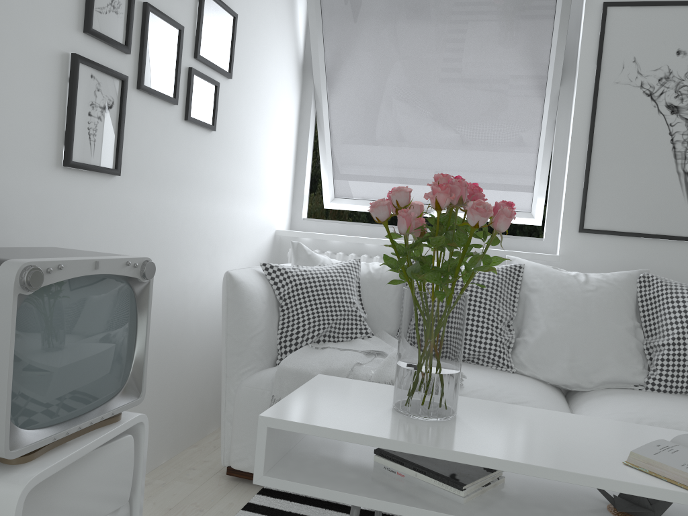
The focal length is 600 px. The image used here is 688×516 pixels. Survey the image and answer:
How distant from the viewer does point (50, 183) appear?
1590 millimetres

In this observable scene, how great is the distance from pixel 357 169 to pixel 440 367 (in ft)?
7.43

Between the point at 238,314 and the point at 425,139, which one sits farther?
the point at 425,139

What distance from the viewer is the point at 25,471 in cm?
106

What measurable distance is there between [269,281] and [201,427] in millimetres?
723

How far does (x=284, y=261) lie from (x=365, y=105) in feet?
3.21

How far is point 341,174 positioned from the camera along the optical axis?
3.59 m

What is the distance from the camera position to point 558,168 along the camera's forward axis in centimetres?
297

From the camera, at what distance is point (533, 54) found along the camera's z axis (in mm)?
2944

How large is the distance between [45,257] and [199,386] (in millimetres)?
1478

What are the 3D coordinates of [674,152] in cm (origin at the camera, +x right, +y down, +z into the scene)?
(150, -48, 270)

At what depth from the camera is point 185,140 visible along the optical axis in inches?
87.2

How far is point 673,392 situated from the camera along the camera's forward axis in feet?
7.12

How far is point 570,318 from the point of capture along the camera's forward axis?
2.34 metres

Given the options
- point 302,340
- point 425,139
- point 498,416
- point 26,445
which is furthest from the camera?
point 425,139

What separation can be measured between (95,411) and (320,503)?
3.44ft

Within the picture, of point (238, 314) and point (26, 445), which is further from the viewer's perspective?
point (238, 314)

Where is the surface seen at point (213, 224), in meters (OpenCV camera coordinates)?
(-0.54, -0.14, 2.48)

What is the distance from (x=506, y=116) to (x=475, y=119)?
0.53 feet

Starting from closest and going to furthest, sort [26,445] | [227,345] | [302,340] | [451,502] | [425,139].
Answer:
1. [26,445]
2. [451,502]
3. [227,345]
4. [302,340]
5. [425,139]

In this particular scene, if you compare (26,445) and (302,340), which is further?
(302,340)

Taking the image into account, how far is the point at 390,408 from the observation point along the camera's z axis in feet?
4.93

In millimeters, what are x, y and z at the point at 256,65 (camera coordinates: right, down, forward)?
(-402, -882, 2729)
